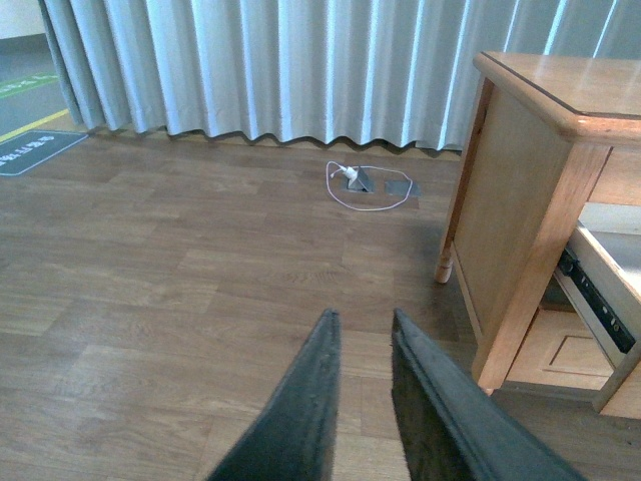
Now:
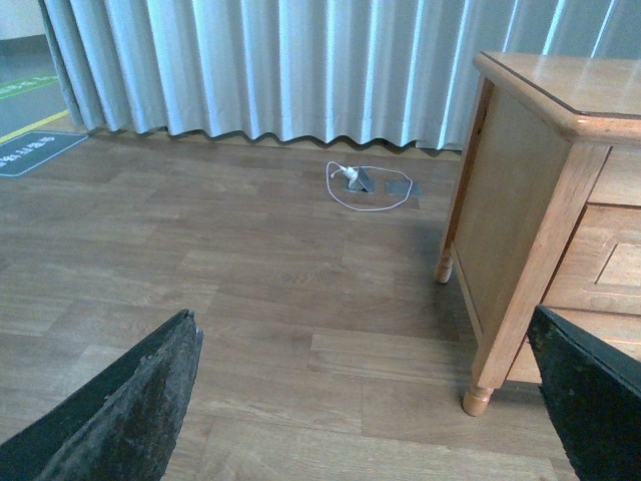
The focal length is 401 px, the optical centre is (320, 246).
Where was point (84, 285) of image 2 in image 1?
[83, 284]
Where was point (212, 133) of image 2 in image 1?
[211, 133]
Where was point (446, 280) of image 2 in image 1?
[445, 280]
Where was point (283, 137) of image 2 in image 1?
[283, 138]
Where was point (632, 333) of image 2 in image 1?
hidden
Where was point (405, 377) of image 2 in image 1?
hidden
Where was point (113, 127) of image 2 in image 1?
[113, 127]
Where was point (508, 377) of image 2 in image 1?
[507, 377]
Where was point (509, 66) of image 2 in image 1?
[509, 66]
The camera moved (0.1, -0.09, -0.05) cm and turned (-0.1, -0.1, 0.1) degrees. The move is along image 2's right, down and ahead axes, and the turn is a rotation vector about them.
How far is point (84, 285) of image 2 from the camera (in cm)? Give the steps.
In image 1: (83, 284)
Lens distortion: small
Without the rotation = (83, 284) rotated by (0.1, 0.1, -0.1) degrees = (84, 284)
Parallax in y = 284 − 285 = -1 px, too small to triangulate
Depth ≈ 94.3 cm
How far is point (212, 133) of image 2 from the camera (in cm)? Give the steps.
In image 1: (211, 133)
Lens distortion: small
Without the rotation = (211, 133) rotated by (0.1, 0.1, -0.1) degrees = (212, 132)
Parallax in y = 132 − 133 = -1 px, too small to triangulate
Depth ≈ 173.4 cm
